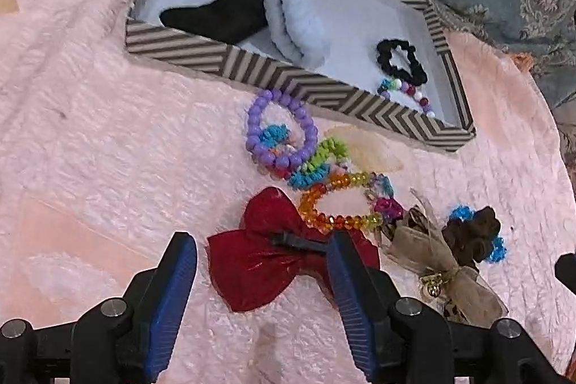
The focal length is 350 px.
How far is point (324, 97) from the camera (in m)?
0.279
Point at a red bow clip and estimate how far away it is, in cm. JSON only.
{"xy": [280, 256], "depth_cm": 18.9}
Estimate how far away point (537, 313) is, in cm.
24.3
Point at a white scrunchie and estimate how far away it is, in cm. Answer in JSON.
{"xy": [295, 19], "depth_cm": 27.8}
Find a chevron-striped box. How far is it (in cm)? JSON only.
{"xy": [286, 71], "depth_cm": 25.7}
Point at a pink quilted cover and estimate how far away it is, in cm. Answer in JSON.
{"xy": [36, 167], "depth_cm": 17.6}
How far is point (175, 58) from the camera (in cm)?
25.6
